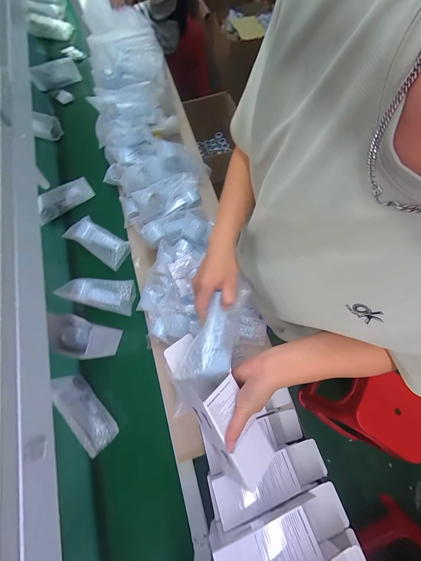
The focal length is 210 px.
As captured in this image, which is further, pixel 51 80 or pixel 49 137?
pixel 51 80

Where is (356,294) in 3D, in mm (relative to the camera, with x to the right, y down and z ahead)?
(161, 16, 231)

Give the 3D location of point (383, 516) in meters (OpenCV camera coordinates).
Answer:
(0.867, 1.182, 1.048)

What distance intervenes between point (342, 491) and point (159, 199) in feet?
5.693

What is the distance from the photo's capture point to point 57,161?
3.070 ft

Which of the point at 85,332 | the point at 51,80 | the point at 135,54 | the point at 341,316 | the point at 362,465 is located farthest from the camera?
the point at 362,465

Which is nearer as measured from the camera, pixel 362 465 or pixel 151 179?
pixel 151 179

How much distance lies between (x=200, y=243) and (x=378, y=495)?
166.6 cm

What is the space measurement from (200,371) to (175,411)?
228 millimetres

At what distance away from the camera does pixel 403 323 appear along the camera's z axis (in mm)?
217

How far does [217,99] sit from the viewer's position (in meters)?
1.520

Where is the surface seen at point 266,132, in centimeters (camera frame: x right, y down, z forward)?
(6.5, -17.2, 24.3)

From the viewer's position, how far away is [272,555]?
0.359 m

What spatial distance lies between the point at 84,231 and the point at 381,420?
1.343m

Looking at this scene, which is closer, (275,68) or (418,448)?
(275,68)

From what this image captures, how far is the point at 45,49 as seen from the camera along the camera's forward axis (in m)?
1.016

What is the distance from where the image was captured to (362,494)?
1139mm

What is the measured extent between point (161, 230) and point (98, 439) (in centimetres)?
55.2

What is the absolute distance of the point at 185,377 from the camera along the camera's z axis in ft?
1.109

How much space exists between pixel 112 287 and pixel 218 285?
0.411m

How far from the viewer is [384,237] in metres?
0.183

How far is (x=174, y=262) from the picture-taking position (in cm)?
57.6

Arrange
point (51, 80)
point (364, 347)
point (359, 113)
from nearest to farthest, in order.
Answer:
point (359, 113)
point (364, 347)
point (51, 80)
